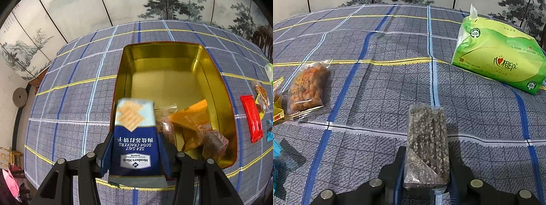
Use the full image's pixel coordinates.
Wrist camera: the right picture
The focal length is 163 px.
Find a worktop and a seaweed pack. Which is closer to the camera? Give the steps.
Worktop: pixel (481, 111), depth ≈ 17.0 cm
Seaweed pack: pixel (427, 138), depth ≈ 10.5 cm
Depths: 10.5 < 17.0
Closer: seaweed pack
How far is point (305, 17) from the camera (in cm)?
37.6
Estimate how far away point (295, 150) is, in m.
0.114
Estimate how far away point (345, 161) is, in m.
0.117
